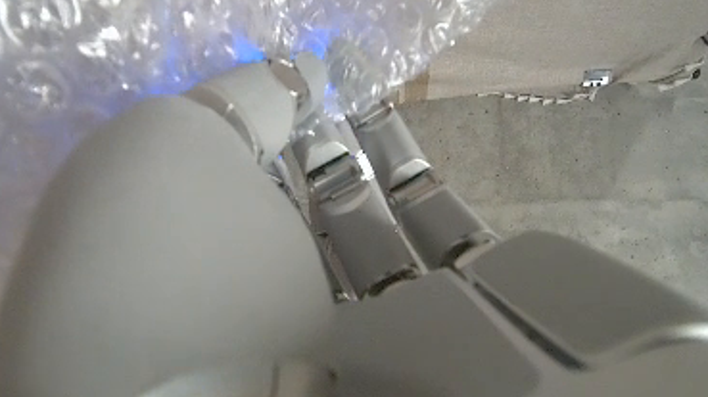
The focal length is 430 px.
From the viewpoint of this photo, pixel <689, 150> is 38.8 inches away.
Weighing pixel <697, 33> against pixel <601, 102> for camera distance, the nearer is pixel <697, 33>.
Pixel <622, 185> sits 38.2 inches from the camera.
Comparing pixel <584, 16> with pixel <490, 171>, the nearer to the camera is pixel <584, 16>.
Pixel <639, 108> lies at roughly 39.6 inches from the camera.
